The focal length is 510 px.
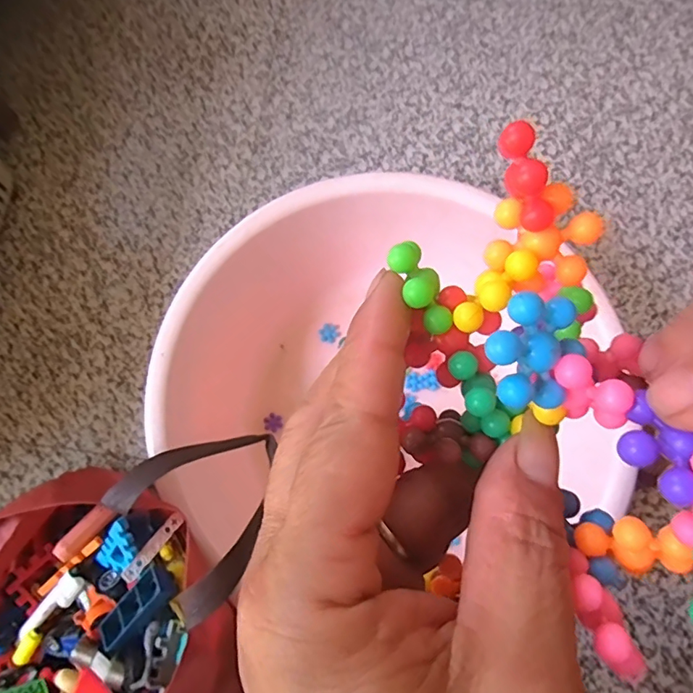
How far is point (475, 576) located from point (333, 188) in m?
0.54

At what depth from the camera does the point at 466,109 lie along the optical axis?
2.623ft

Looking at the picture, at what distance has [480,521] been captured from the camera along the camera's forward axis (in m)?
0.11

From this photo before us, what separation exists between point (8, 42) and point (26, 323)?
0.55 m

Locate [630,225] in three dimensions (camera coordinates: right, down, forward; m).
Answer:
(0.409, -0.174, 0.728)

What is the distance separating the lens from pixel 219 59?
84.7 cm

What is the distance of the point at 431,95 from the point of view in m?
0.81

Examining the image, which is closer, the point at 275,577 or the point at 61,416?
the point at 275,577

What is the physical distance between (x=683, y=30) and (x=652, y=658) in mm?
934

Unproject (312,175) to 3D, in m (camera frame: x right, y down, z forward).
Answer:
(-0.053, -0.264, 0.777)

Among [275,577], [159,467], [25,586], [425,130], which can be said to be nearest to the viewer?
[275,577]

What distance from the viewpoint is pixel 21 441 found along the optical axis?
2.312 ft

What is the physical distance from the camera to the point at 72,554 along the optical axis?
1.462ft

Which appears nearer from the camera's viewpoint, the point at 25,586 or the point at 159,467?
the point at 159,467

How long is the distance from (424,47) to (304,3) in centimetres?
22.7

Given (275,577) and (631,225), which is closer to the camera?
(275,577)

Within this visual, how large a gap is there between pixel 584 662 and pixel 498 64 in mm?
860

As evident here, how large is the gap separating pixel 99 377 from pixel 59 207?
0.29 m

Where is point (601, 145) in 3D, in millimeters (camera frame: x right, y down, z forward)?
(388, -306, 769)

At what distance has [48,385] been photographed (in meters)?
0.72

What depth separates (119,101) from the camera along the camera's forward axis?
0.84 m

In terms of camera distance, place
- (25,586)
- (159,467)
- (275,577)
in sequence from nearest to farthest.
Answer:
(275,577) < (159,467) < (25,586)

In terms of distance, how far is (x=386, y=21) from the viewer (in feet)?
2.80
